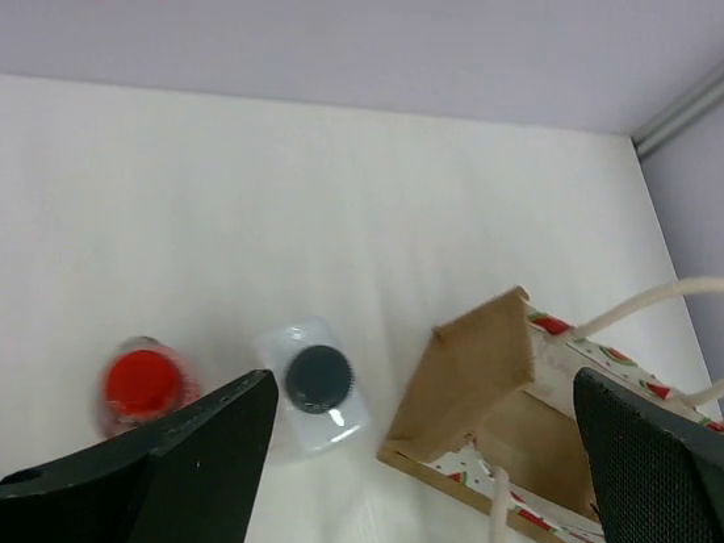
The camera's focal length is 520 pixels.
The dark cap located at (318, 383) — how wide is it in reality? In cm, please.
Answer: 3.7cm
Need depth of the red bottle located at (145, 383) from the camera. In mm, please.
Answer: 220mm
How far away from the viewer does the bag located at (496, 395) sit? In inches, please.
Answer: 14.5in
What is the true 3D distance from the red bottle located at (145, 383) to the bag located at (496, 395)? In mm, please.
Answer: 229mm
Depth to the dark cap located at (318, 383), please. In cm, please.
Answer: 27.0cm
